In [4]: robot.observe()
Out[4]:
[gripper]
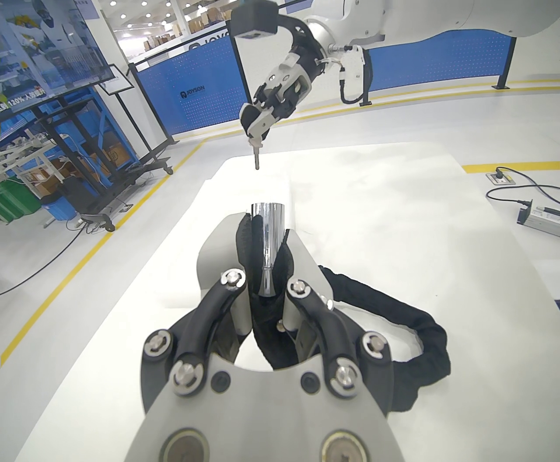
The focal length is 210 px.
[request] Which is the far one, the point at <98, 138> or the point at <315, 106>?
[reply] The point at <315, 106>.
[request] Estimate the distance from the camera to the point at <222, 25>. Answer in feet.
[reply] Approx. 7.5 feet.
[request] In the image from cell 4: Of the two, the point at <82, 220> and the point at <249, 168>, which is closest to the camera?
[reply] The point at <249, 168>.
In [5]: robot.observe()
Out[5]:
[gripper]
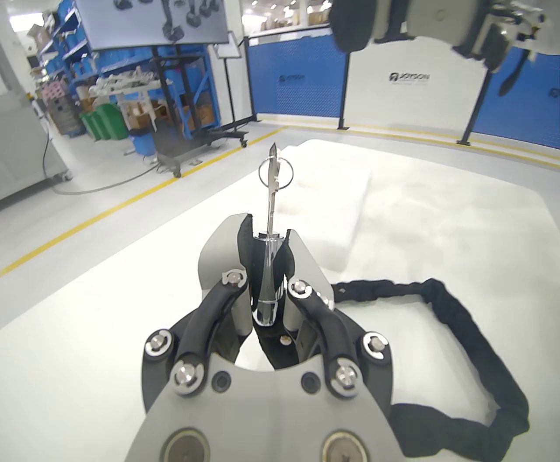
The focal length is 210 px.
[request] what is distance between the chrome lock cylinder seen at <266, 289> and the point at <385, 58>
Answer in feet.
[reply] Approx. 10.4 feet.
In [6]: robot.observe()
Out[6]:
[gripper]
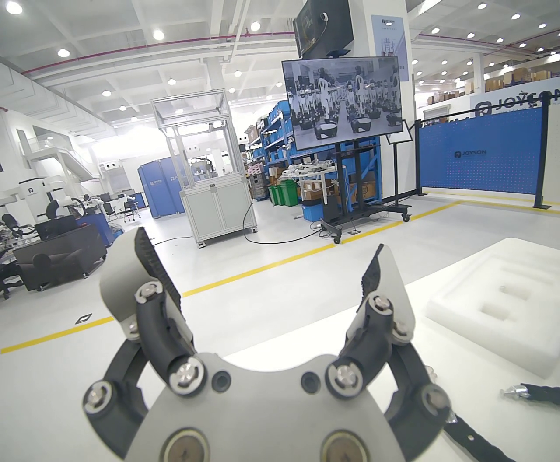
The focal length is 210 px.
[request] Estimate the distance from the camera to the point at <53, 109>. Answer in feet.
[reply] Approx. 16.6 feet.
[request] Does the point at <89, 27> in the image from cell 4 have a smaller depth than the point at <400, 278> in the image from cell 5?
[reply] No.
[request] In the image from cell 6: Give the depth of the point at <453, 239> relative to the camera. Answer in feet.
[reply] Approx. 6.1 feet.
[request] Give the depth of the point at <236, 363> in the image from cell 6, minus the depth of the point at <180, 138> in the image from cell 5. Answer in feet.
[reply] -5.9 feet.
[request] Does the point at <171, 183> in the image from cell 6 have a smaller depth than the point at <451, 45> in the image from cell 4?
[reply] No.
